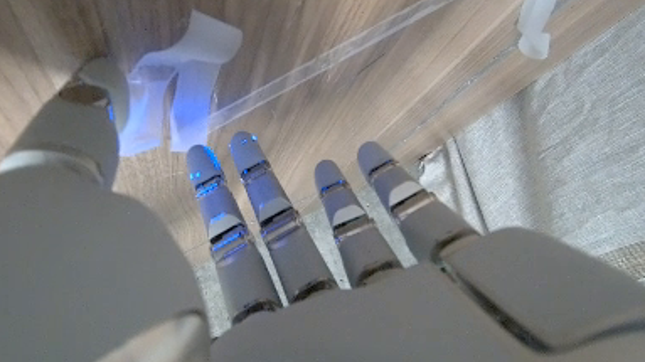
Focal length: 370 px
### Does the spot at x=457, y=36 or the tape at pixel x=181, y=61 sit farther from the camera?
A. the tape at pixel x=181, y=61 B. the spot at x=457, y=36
B. the spot at x=457, y=36

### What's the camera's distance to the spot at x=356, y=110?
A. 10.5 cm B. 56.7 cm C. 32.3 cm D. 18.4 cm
C. 32.3 cm

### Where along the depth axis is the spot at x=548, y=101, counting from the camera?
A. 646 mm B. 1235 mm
A. 646 mm

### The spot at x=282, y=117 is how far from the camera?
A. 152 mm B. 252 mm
B. 252 mm

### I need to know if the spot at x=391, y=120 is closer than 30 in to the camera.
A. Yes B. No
A. Yes

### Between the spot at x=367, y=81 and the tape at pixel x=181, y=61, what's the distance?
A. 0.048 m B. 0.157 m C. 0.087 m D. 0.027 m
B. 0.157 m

